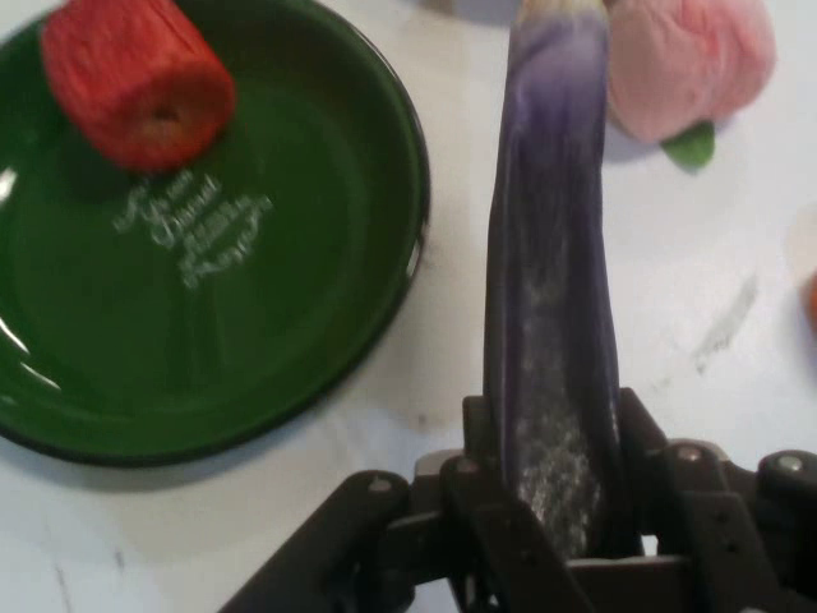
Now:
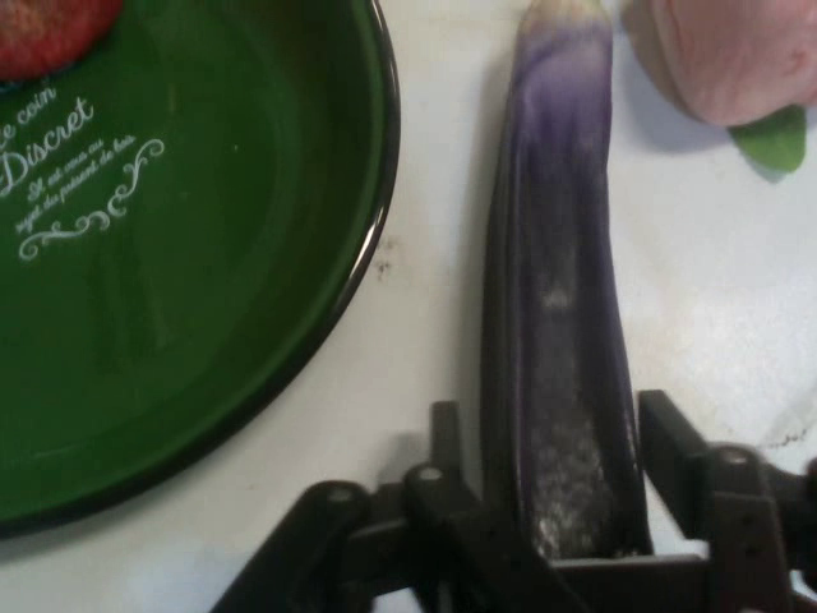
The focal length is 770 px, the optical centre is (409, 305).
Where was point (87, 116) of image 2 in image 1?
[216, 188]
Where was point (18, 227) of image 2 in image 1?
[183, 268]
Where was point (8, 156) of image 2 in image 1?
[166, 220]
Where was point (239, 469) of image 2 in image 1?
[350, 410]
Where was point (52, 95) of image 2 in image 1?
[190, 176]
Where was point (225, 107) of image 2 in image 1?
[308, 170]
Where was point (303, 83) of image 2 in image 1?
[359, 147]
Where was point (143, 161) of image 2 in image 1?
[259, 214]
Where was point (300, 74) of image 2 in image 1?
[356, 141]
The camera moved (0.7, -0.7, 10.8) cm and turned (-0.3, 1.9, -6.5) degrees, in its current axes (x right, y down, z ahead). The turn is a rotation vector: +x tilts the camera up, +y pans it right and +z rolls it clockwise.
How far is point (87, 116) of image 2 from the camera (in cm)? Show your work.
In image 1: (216, 188)
Lens distortion: small
Without the rotation = (216, 188) rotated by (0.3, -1.9, 6.5) degrees = (203, 160)
Parallax in x = 203 − 87 = 116 px
Pixels from centre = 203 − 409 = -206 px
Depth = (focal length × move right − pixels from centre × move ahead) / parallax = (770 × 0.7 − (-206) × 10.8) / 116 = (539 − (-2224.8)) / 116 = 2763.8 / 116 = 23.8 cm
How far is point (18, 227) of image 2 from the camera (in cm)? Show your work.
In image 1: (183, 268)
Lens distortion: small
Without the rotation = (183, 268) rotated by (0.3, -1.9, 6.5) degrees = (161, 236)
Parallax in x = 161 − 18 = 143 px
Pixels from centre = 161 − 409 = -248 px
Depth = (focal length × move right − pixels from centre × move ahead) / parallax = (770 × 0.7 − (-248) × 10.8) / 143 = (539 − (-2678.4)) / 143 = 3217.4 / 143 = 22.5 cm
